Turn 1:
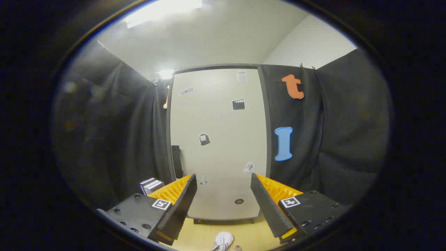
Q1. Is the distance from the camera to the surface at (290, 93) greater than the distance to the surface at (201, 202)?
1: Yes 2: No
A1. 1

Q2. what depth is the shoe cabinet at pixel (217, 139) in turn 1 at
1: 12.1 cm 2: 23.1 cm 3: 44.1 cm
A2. 3

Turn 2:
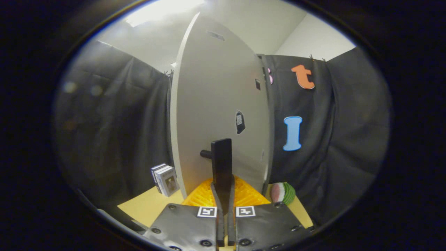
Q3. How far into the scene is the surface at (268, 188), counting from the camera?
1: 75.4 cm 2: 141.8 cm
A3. 1

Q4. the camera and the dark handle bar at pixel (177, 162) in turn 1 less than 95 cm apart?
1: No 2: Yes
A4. 2

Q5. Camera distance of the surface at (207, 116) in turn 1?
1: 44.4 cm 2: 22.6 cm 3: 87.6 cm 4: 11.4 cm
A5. 1

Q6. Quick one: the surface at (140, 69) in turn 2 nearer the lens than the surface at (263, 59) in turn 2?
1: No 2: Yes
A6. 1

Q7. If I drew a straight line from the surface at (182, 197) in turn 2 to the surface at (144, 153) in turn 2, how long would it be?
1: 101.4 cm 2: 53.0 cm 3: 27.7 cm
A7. 2

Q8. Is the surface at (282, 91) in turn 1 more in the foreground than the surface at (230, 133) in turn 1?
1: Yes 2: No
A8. 2

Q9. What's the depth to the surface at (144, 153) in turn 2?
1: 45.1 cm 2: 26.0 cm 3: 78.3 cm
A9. 3

